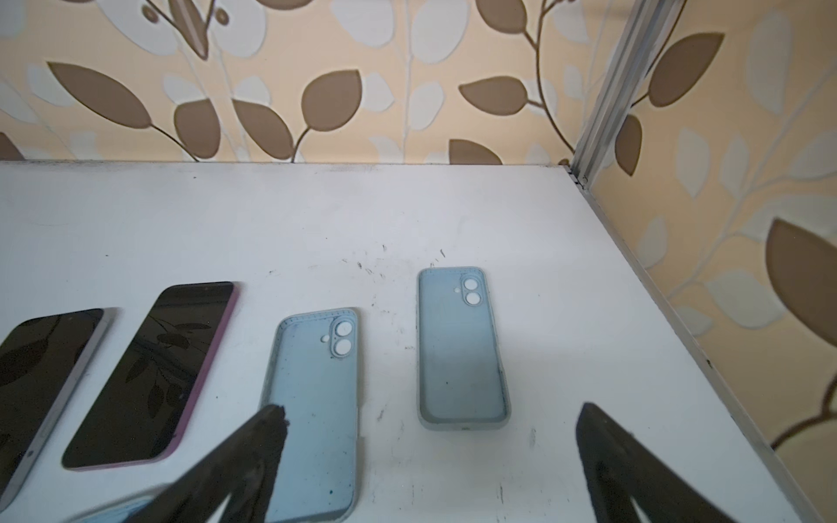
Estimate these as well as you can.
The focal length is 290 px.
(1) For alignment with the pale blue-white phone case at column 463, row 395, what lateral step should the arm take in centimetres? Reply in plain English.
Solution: The left/right displacement of the pale blue-white phone case at column 463, row 395 relative to the tool tip is 3 cm right.
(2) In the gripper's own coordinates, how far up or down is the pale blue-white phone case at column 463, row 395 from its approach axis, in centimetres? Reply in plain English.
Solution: The up/down move of the end effector in its own frame that lines it up with the pale blue-white phone case at column 463, row 395 is 12 cm down.
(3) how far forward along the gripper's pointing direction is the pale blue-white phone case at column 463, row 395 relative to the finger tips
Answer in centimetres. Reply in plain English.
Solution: For the fingertips to be even with the pale blue-white phone case at column 463, row 395, the arm must advance 10 cm.
